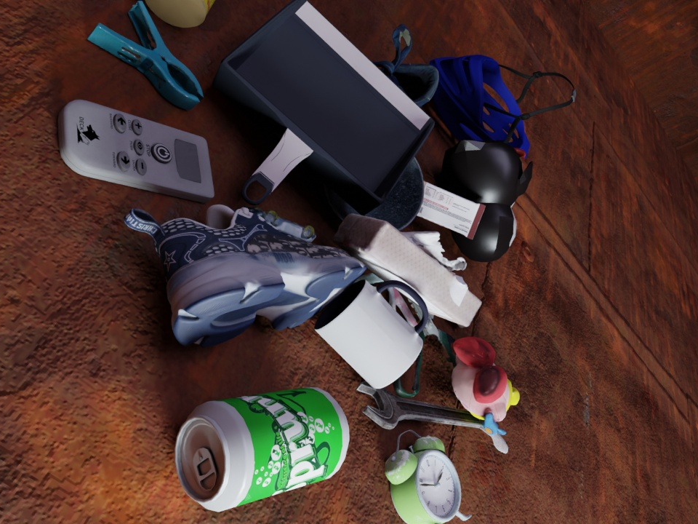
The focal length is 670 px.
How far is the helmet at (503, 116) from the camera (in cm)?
116.4
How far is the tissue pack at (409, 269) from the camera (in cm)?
79.3
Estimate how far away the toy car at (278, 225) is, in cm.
74.3
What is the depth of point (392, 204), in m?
0.84
